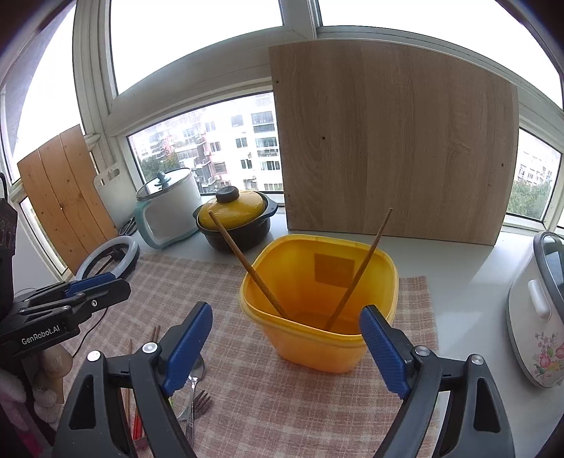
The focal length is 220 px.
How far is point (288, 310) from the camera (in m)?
0.31
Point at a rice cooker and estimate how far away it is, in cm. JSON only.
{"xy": [167, 202], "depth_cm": 45.6}
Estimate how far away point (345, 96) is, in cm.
31.3
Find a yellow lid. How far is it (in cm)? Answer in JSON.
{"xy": [235, 209], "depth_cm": 42.1}
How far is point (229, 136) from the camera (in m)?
0.54
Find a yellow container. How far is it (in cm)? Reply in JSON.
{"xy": [308, 272], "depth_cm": 27.9}
